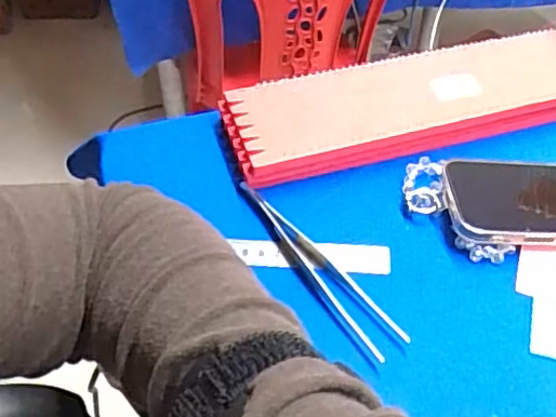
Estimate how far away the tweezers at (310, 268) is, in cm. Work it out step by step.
Edge pixels: (240, 182), (401, 346)
Physical size across the line of sight ~ 14.5 cm
Size in pixels = sqrt((401 - 240)**2 + (346 - 182)**2) = 230 px
Focal length ~ 640 px
Depth = focal length * physical size / size in pixels = 640 * 14.5 / 230 = 40.3 cm
